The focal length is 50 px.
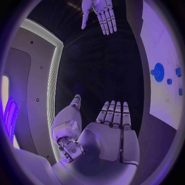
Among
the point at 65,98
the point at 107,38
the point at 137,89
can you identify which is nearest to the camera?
the point at 137,89

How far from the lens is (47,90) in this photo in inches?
38.81

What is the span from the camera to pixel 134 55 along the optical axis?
49.3cm

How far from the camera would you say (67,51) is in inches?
39.96

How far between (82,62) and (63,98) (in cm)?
72.0

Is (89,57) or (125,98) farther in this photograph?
(89,57)

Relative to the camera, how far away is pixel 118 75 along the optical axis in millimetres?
581

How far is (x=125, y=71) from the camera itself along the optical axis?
1.803 ft

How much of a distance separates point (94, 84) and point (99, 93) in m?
0.123

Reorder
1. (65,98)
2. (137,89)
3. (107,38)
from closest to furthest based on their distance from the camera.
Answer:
(137,89) → (107,38) → (65,98)

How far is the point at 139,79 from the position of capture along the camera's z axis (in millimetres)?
469

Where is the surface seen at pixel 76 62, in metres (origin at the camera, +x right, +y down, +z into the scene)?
(-0.305, -0.437, 0.870)

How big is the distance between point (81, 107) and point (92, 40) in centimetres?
91.7

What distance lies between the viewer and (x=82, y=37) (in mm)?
843

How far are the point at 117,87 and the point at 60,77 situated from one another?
1201 mm

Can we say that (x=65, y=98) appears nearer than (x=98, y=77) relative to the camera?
No

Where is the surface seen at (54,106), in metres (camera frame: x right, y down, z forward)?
(-1.036, 0.298, 1.141)

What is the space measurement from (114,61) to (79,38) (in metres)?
0.894

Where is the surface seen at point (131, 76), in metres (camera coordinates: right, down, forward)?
(0.457, -0.153, 0.516)

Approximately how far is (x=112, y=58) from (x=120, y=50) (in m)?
0.150

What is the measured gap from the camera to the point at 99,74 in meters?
0.686

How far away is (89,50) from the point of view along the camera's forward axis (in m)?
0.766

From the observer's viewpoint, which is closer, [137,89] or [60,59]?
[137,89]
